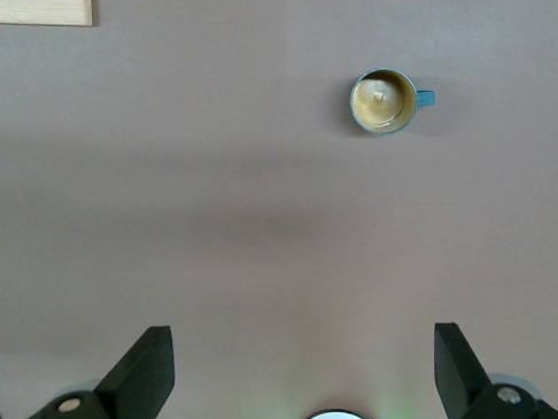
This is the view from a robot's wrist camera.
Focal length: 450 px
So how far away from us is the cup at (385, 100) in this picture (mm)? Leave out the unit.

632

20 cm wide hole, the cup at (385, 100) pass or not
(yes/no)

Yes.

